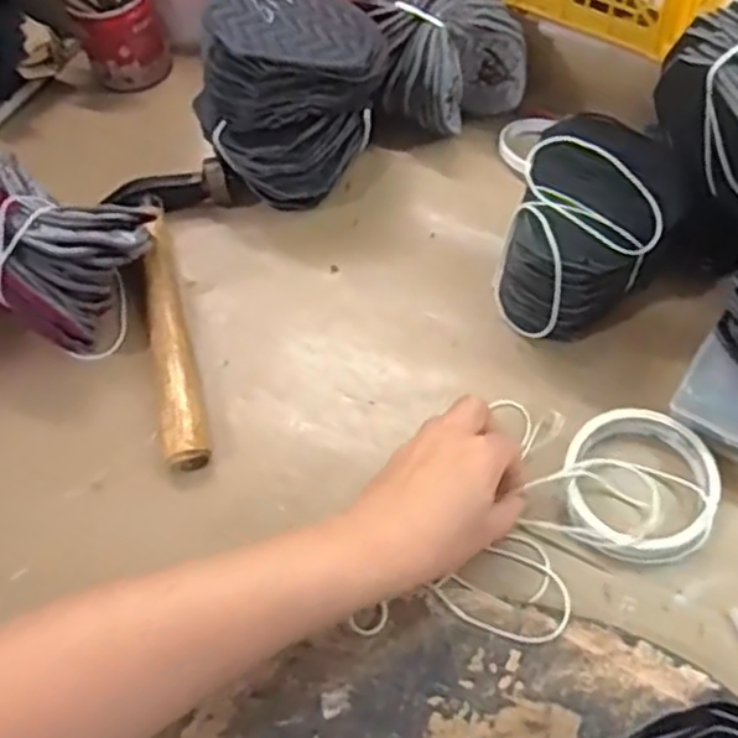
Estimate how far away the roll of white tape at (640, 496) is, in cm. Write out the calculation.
Edge pixels: (561, 486), (722, 486)
True size ≈ 9.6 cm
Size in the image = 722 - 561 = 161 px
Focal length ≈ 830 px
Depth = focal length * true size / size in the image = 830 * 9.6 / 161 = 49.5 cm
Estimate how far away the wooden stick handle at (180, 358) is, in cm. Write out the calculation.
Edge pixels: (159, 214), (189, 472)
True size ≈ 17.2 cm
Size in the image = sqrt((189 - 159)^2 + (472 - 214)^2) = 260 px
Depth = focal length * true size / size in the image = 830 * 17.2 / 260 = 54.9 cm
